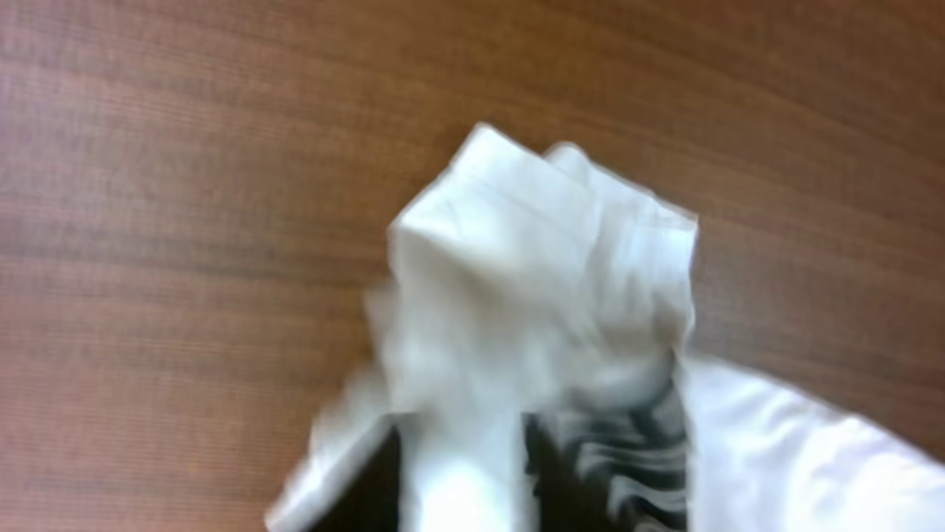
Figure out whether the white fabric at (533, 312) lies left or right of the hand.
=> Right.
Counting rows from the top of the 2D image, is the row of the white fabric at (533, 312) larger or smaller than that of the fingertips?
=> Smaller.
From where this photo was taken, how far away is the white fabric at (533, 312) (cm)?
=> Around 22 centimeters.
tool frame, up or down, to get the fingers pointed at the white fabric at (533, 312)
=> Down.
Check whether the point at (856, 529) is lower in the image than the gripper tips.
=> Yes.
